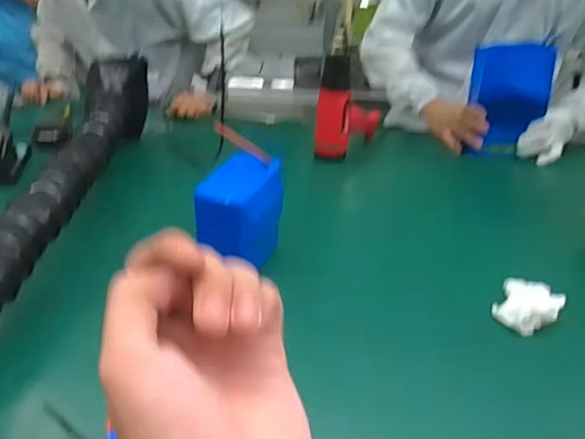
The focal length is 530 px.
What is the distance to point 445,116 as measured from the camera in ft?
3.939

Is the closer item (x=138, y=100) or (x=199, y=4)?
(x=138, y=100)

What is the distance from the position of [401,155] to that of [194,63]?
61.6 cm

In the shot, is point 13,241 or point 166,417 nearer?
point 166,417

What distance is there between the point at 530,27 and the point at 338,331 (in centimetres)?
91.3

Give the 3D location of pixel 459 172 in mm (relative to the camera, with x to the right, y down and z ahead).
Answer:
(394, -111, 1253)

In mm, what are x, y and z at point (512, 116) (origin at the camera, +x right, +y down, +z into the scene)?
(477, -223, 1157)

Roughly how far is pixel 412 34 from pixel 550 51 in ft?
1.012

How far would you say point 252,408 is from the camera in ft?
0.744

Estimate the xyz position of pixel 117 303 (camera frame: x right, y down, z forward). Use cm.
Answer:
(-7.0, 3.4, 20.8)

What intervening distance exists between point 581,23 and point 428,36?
1.104 feet

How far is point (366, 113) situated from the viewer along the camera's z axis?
4.038 ft

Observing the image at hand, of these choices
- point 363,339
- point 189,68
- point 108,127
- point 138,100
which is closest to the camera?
point 363,339

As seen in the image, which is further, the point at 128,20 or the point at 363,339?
the point at 128,20

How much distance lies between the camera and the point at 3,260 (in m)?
0.620

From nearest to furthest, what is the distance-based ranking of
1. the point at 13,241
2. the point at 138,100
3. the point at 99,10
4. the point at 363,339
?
the point at 13,241 < the point at 363,339 < the point at 138,100 < the point at 99,10

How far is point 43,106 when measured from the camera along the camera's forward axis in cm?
131.8

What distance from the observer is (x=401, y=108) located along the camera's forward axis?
1266mm

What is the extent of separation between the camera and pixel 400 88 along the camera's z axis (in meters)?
1.245

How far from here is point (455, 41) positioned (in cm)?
128.6

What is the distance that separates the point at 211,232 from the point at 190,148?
1.846 ft

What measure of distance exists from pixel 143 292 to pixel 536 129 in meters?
1.128

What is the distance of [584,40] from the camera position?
123.6cm
